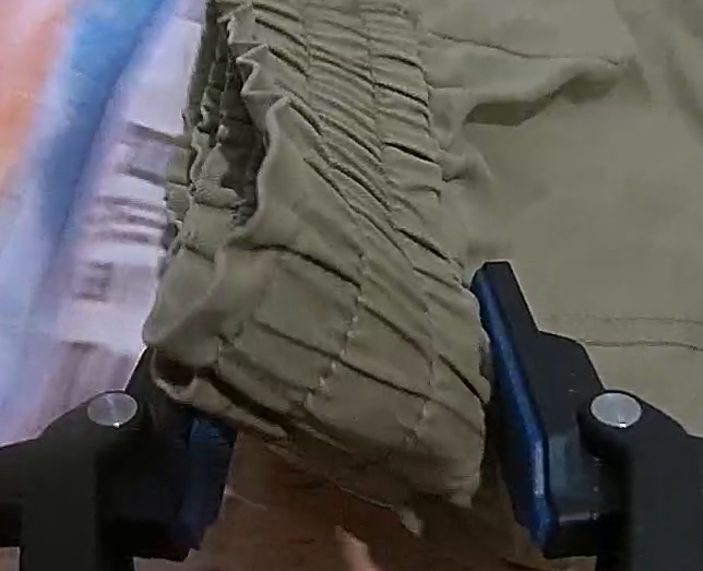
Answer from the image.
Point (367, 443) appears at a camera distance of 91 mm.
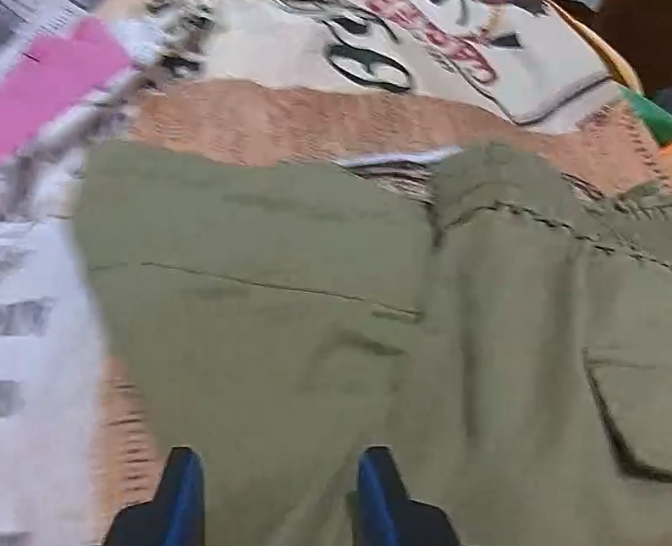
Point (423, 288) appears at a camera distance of 186 mm.
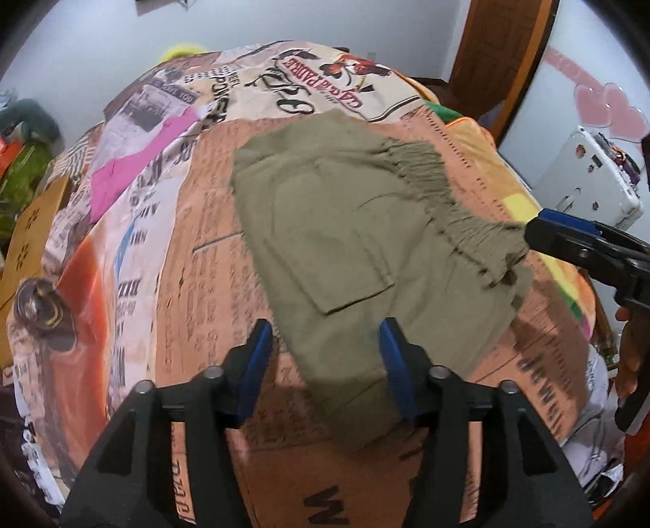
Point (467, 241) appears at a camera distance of 150 mm.
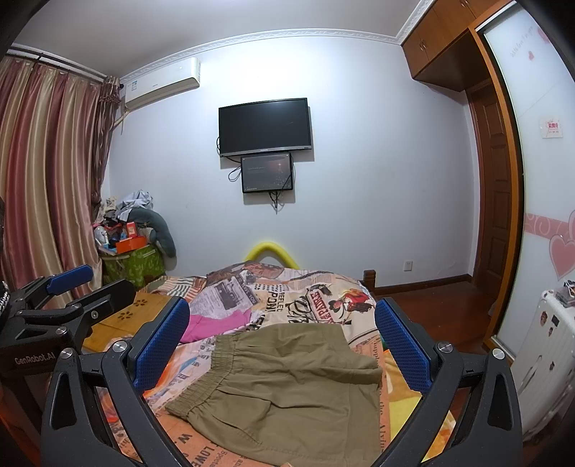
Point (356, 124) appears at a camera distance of 1586 mm.
